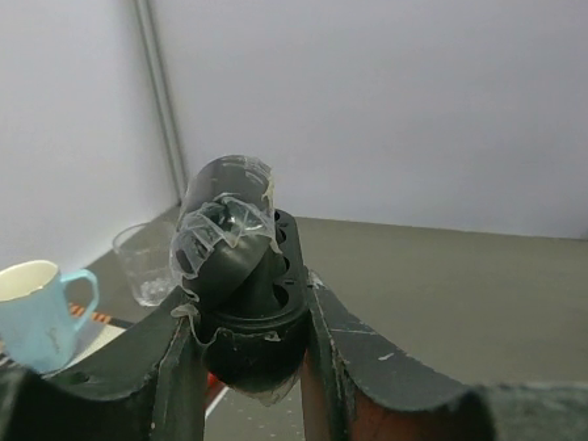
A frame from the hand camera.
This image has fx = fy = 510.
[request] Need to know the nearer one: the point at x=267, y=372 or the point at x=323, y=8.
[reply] The point at x=267, y=372.
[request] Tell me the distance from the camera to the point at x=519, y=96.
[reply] 0.709 m.
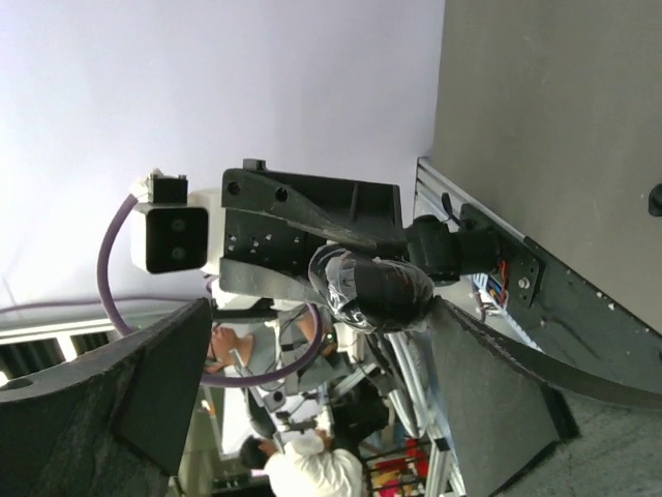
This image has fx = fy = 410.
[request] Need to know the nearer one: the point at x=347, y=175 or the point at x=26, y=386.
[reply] The point at x=26, y=386.
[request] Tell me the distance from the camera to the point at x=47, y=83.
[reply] 0.636 m.
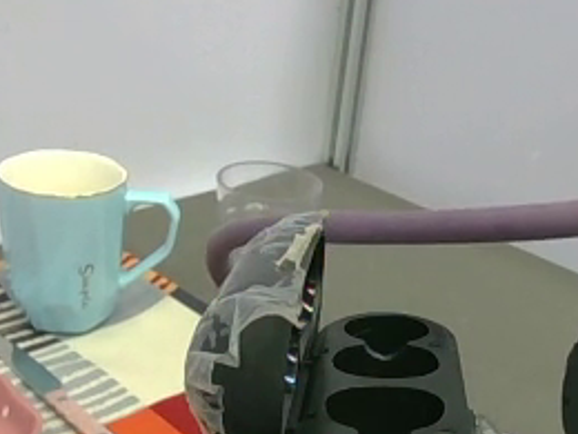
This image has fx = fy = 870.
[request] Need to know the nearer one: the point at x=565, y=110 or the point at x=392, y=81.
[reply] The point at x=565, y=110.
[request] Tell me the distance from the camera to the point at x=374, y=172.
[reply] 1.060 m.
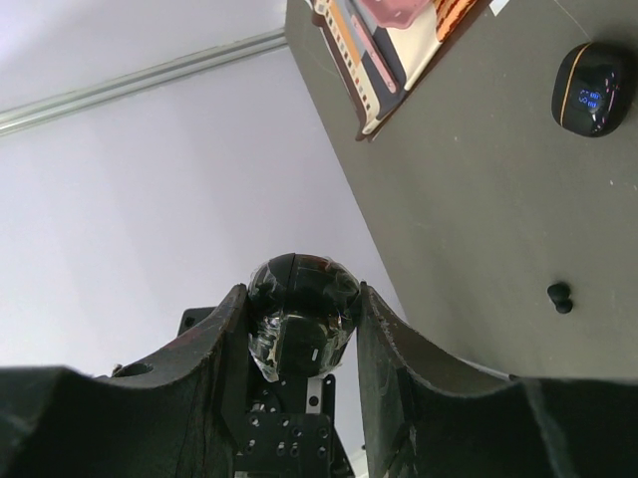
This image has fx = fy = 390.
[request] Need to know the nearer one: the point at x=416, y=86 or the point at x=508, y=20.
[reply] The point at x=508, y=20.
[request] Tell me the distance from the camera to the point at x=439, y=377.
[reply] 0.068 m.
